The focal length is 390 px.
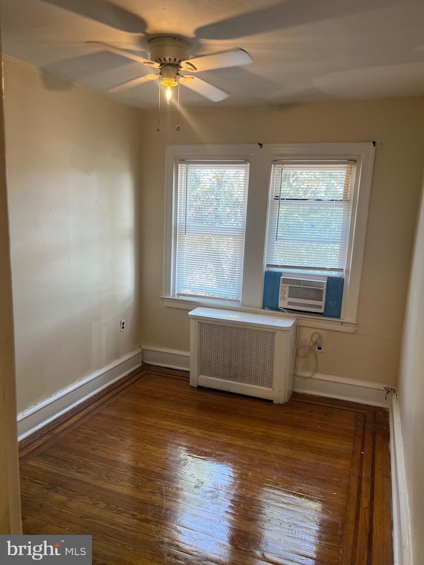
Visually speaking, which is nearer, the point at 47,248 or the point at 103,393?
the point at 47,248

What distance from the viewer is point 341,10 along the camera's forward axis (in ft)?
5.48

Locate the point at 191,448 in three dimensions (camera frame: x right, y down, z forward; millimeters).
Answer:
(-136, 1114, 2643)

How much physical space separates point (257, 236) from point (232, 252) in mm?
286

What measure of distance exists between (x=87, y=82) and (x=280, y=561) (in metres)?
3.14

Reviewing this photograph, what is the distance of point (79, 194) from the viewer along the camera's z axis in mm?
2977

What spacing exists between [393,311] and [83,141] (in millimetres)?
2760

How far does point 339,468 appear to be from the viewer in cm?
248

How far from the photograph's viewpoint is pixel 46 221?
269cm

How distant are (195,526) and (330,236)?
7.64ft

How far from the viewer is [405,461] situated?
2148 millimetres

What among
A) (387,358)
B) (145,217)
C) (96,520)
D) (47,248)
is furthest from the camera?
(145,217)

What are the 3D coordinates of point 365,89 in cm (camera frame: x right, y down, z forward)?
(108, -136, 276)

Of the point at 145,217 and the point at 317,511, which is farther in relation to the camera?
the point at 145,217

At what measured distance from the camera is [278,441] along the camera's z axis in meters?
2.75

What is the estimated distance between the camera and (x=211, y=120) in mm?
3451

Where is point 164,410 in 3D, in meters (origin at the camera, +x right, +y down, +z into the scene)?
(-0.38, 1.02, 3.13)

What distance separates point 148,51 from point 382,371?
2.89 metres

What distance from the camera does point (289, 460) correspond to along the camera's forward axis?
8.32 ft

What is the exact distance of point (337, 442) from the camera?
2756 millimetres

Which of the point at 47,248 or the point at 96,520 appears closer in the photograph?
the point at 96,520

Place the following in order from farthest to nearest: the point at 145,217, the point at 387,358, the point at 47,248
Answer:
the point at 145,217
the point at 387,358
the point at 47,248

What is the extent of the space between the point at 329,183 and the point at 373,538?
2446 millimetres
